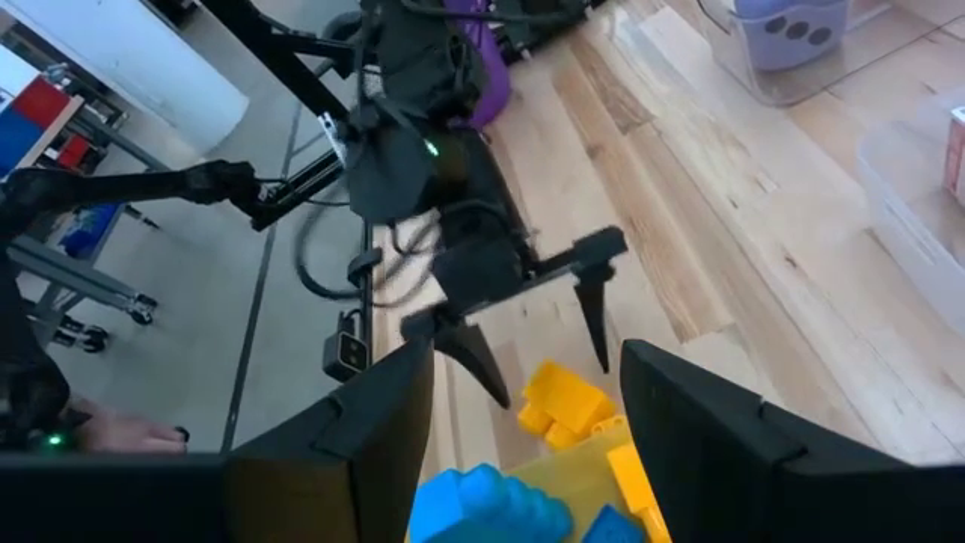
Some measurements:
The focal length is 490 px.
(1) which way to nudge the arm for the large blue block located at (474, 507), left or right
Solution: From what I can see, left.
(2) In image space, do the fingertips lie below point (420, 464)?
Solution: No.
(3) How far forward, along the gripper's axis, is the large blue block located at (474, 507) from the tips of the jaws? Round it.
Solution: Roughly 12 cm ahead of the tips.
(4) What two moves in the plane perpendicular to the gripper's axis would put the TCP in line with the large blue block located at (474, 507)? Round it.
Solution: Move the gripper 2 cm left and 16 cm down.
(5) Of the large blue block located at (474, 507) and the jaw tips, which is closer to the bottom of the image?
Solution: The large blue block located at (474, 507) is nearer the bottom of the image than the jaw tips.
